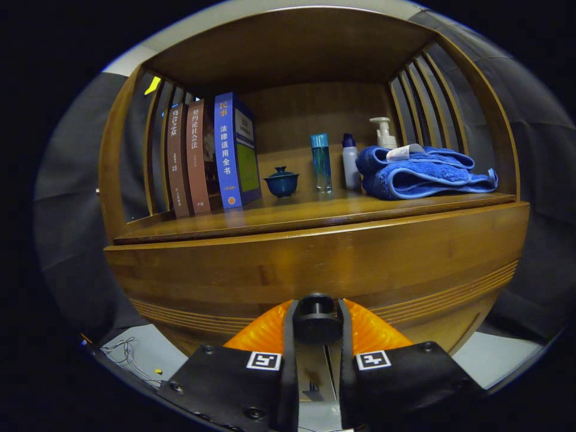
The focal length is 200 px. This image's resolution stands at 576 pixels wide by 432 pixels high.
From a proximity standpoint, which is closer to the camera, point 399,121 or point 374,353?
point 374,353

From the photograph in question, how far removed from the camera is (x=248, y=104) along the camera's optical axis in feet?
1.535

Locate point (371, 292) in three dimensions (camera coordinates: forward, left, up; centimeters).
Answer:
(13.5, -6.5, -7.0)

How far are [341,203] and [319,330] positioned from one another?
0.155 meters

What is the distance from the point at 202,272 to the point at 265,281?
0.056m

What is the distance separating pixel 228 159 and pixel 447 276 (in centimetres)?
38.0

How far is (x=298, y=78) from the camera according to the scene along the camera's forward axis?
41.0 cm

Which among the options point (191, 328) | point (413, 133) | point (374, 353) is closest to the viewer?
point (374, 353)

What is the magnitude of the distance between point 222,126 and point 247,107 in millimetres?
141

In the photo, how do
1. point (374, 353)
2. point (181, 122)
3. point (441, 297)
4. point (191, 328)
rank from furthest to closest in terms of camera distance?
point (181, 122), point (191, 328), point (441, 297), point (374, 353)

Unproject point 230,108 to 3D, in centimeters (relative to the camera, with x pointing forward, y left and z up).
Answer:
(31.6, 12.2, 23.7)

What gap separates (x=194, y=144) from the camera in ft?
1.072

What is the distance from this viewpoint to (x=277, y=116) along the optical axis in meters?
0.469

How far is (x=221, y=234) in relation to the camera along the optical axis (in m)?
0.161

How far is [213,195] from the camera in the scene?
37.1 centimetres

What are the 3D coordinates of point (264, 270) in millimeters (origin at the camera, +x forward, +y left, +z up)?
(141, 19, -47)

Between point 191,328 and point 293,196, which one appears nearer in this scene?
point 191,328

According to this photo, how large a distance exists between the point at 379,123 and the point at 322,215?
0.358m

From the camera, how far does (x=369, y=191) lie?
10.20 inches

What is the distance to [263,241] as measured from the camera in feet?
0.455

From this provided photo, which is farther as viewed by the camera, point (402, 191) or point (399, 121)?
point (399, 121)

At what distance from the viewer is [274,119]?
47.2 centimetres

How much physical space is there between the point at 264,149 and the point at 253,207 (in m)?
0.271
